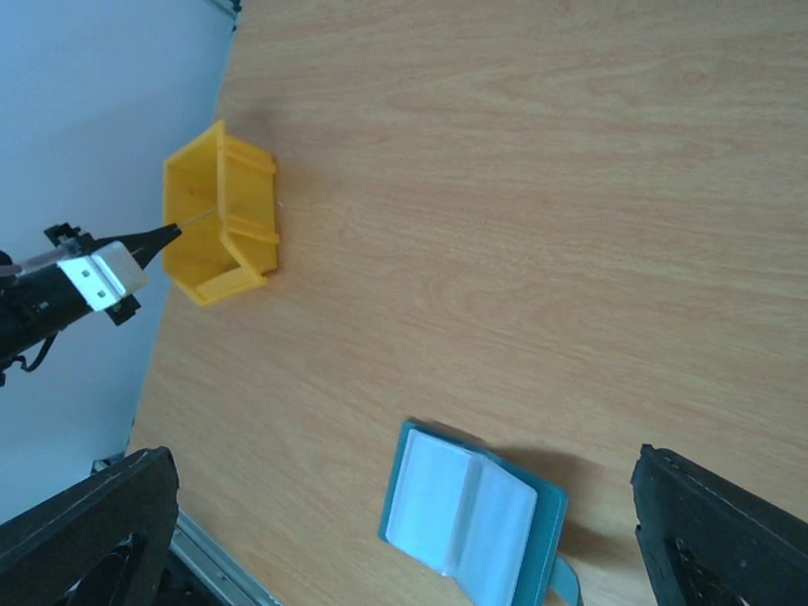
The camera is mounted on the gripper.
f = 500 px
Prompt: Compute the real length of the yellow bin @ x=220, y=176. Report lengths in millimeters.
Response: I make the yellow bin @ x=220, y=176 about 195 millimetres.

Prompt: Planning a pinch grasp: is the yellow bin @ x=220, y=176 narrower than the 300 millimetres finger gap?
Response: Yep

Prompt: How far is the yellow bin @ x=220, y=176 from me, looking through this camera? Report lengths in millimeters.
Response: It's about 520 millimetres away.

